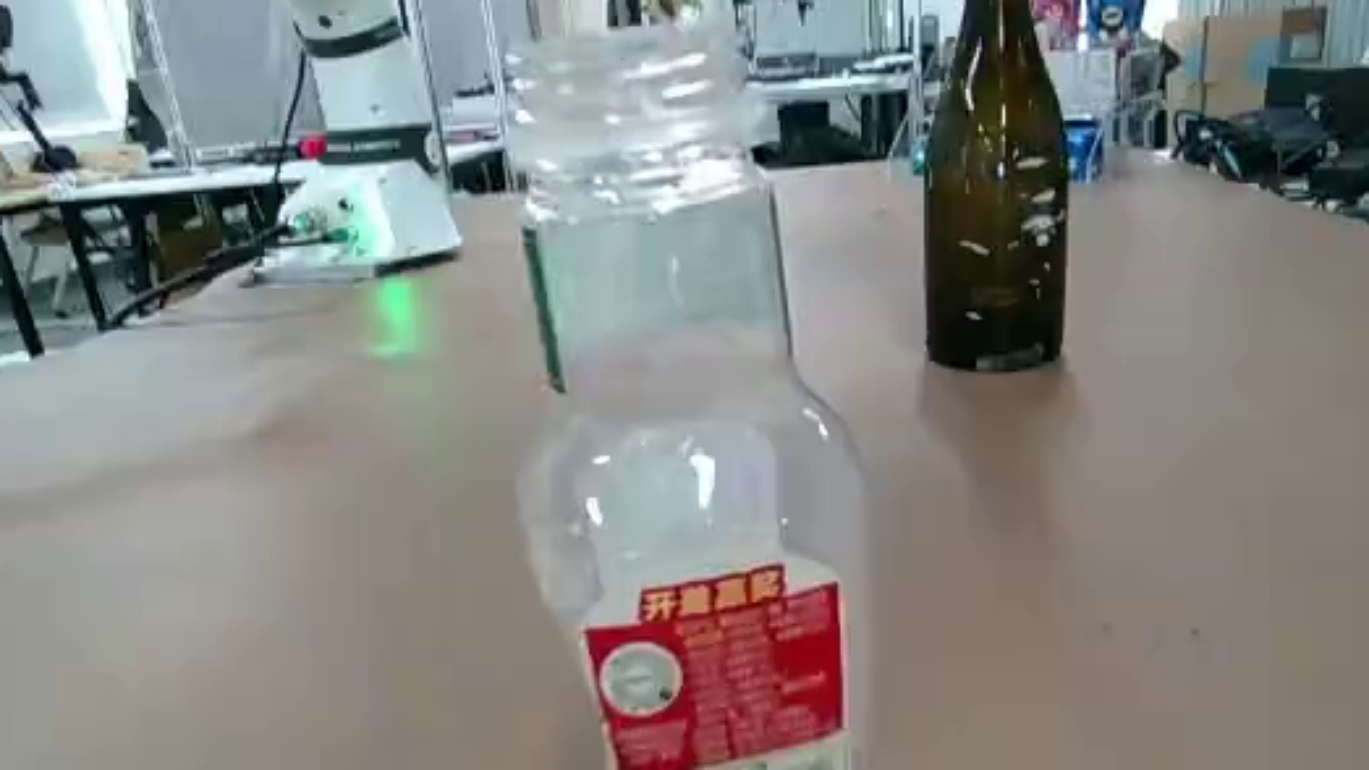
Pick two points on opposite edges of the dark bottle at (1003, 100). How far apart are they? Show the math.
True span ≈ 6.6 cm
Edge pixels: (941, 100), (1056, 100)
Span in pixels = 1056 - 941 = 115 px
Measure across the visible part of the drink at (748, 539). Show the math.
True span ≈ 5.4 cm
Edge pixels: (541, 582), (862, 517)
Span in pixels = √((862 - 541)² + (582 - 517)²) = 328 px
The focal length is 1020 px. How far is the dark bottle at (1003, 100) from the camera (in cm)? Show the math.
Depth = focal length × true span / span in pixels = 1020 × 6.6 / 115 = 58.5 cm
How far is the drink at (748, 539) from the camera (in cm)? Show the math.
Depth = focal length × true span / span in pixels = 1020 × 5.4 / 328 = 16.8 cm
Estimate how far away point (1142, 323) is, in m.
0.696
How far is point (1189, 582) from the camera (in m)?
0.375
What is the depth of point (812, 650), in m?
0.165
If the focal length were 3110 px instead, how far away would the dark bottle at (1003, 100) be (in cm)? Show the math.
Depth = focal length × true span / span in pixels = 3110 × 6.6 / 115 = 178.5 cm
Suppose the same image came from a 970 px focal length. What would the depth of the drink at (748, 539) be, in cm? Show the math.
Depth = focal length × true span / span in pixels = 970 × 5.4 / 328 = 16.0 cm
